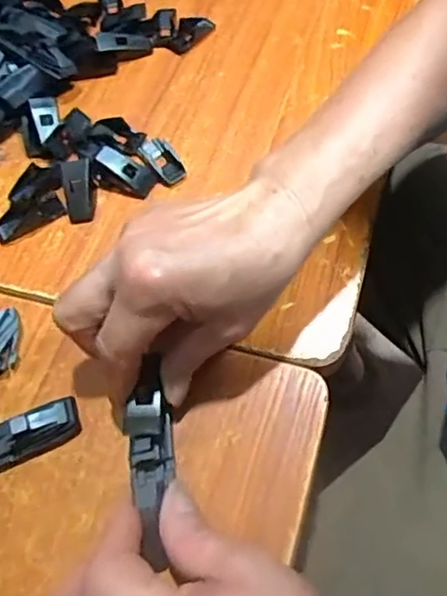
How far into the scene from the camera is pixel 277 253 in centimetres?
27.4

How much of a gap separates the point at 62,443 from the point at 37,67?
26.3cm

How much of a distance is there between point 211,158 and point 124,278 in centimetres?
15.8

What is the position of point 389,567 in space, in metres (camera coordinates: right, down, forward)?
(0.112, 0.171, 0.388)

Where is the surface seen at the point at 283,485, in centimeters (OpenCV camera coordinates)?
(3.5, 9.5, 31.8)

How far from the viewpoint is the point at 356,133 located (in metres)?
0.281

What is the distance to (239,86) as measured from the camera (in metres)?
0.421

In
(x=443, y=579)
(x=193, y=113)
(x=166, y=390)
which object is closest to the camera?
(x=166, y=390)

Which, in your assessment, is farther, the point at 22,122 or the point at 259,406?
the point at 22,122

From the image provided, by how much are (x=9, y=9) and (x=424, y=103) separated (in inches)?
13.95

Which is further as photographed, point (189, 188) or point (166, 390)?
point (189, 188)

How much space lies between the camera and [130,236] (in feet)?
0.913

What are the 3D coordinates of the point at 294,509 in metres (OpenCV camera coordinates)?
(0.040, 0.104, 0.311)

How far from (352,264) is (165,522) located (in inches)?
6.71

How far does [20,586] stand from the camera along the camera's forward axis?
32.3 cm

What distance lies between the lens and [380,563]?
0.393 meters

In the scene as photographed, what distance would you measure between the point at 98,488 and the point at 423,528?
0.211 m

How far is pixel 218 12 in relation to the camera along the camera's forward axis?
0.454 m

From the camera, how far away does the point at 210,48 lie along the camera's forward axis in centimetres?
44.1

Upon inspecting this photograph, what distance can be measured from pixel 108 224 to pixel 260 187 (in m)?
0.142

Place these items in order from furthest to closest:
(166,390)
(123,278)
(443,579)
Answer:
(443,579) > (166,390) > (123,278)

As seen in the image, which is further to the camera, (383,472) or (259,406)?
(383,472)

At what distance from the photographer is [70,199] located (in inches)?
15.45
